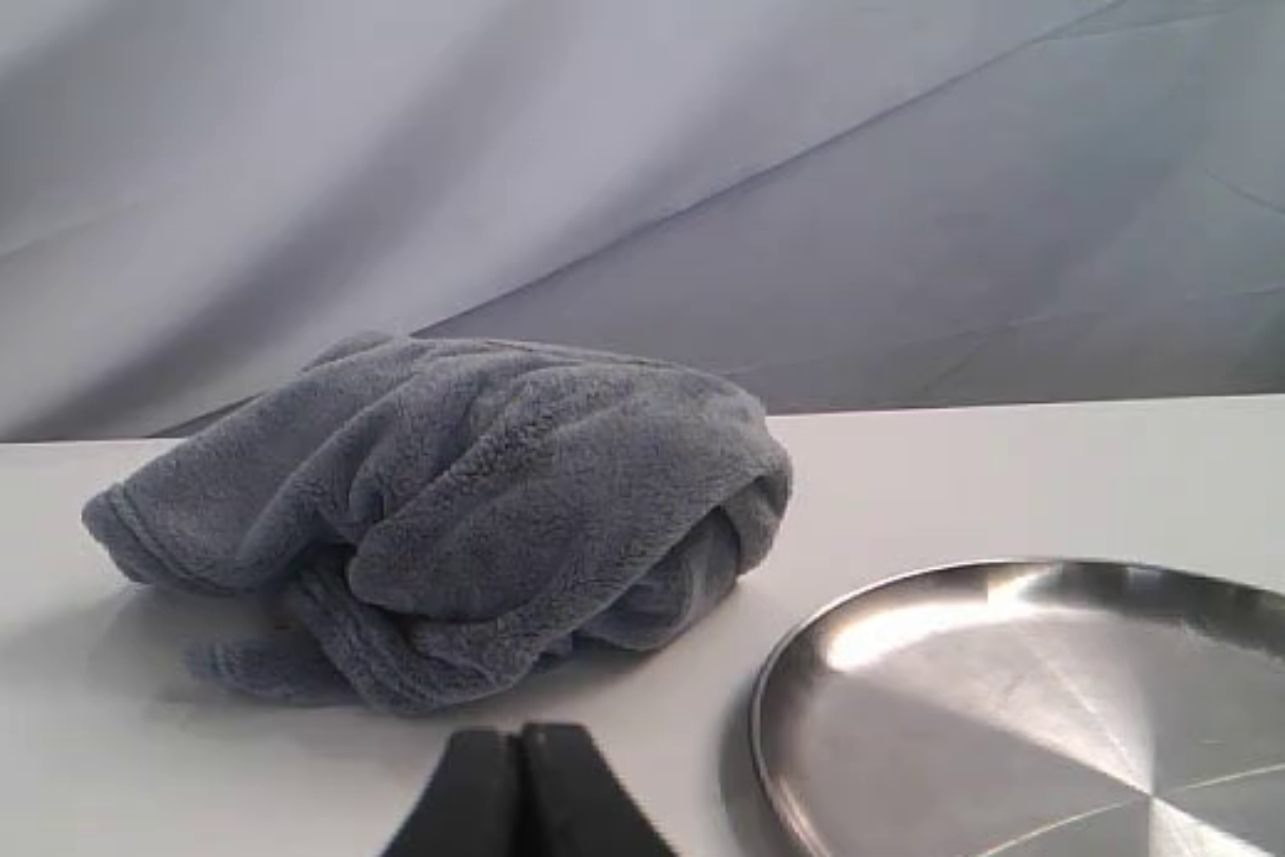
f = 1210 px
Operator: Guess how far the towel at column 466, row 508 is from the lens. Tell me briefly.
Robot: That's 41.7 centimeters.
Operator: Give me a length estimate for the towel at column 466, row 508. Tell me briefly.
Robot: around 23.9 centimeters
